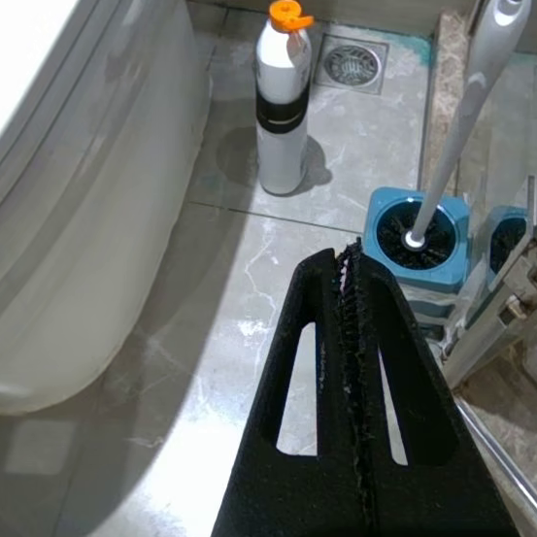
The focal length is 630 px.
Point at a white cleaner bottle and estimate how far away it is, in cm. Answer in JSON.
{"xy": [282, 51], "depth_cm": 60.7}
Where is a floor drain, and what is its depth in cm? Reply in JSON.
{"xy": [351, 61], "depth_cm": 89.0}
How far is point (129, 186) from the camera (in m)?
0.652
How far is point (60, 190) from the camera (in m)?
0.397
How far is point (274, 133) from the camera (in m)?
0.678
